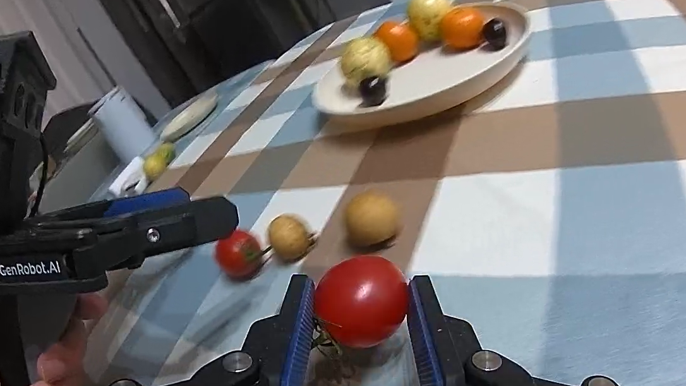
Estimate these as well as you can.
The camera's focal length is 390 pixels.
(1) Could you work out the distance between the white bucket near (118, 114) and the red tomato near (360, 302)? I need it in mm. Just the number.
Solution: 1237
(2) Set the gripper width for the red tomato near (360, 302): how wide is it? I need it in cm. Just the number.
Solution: 3.2
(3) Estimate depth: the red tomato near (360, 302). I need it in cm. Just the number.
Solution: 11.9
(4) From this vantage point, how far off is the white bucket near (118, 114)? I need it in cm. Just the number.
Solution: 104.6
